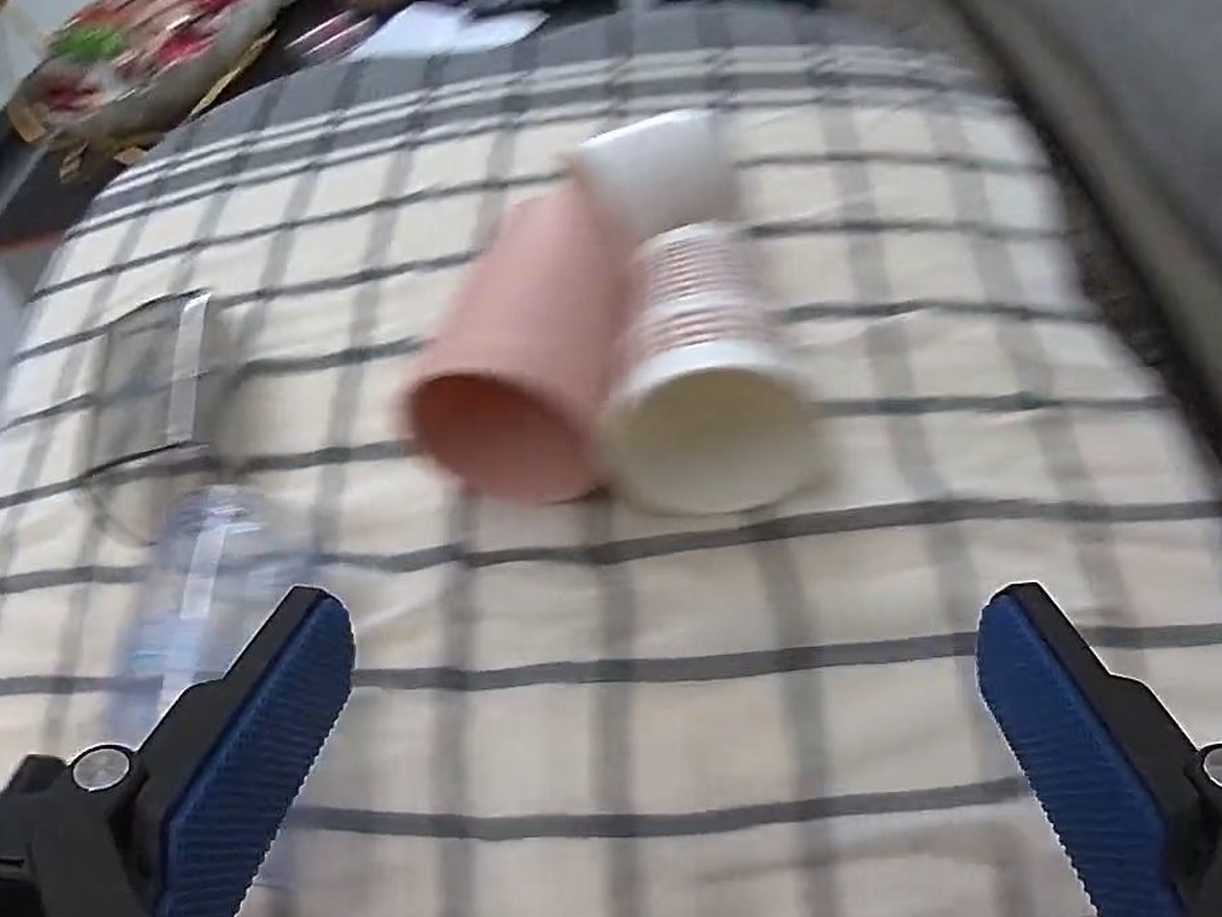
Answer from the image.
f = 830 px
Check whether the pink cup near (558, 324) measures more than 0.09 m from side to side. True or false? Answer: false
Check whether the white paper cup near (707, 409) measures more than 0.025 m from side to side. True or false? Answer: true
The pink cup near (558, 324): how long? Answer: 0.115 m
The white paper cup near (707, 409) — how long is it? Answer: 0.107 m
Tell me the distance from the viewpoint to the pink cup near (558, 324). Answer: 0.271 m
